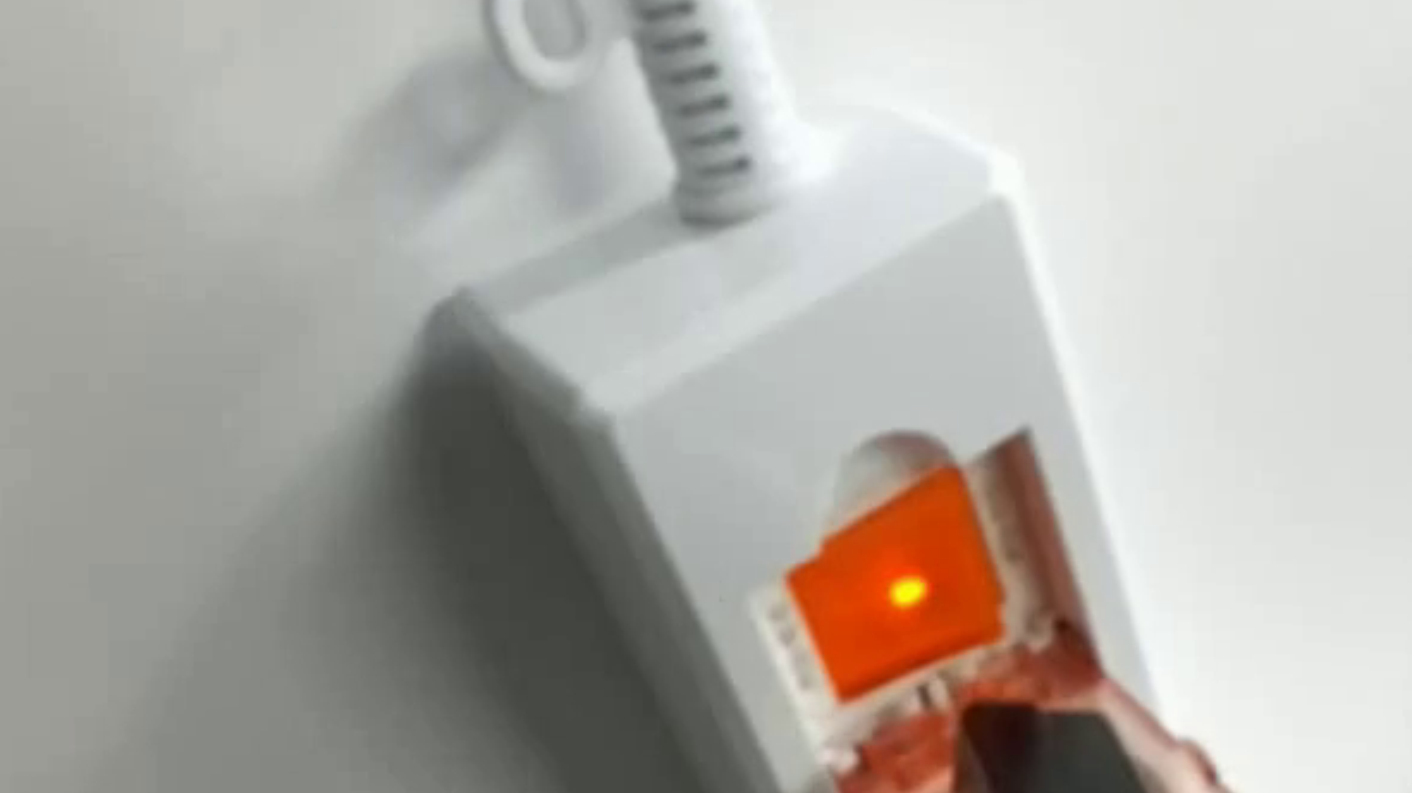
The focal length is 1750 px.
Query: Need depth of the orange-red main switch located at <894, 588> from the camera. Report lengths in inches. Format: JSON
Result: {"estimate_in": 7.3}
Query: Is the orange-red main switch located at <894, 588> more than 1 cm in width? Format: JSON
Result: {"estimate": true}
